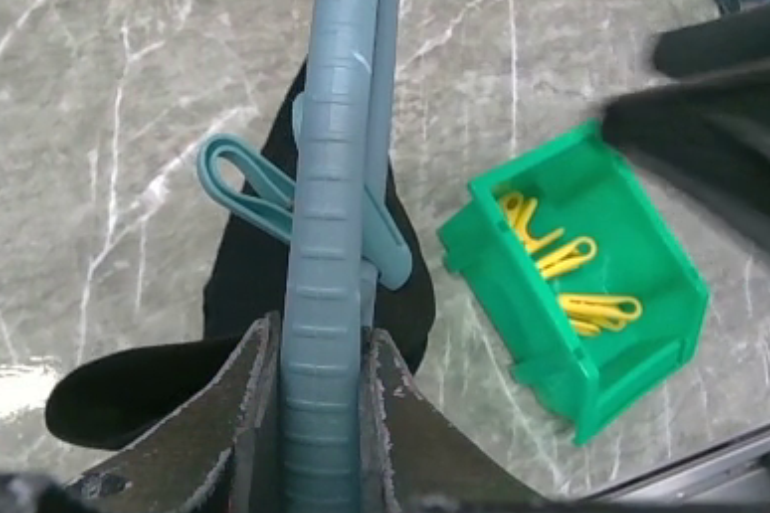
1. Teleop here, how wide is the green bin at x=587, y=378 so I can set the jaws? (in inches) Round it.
5in.
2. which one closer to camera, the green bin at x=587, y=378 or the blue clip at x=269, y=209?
The blue clip.
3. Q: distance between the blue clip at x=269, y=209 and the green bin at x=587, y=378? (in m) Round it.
0.34m.
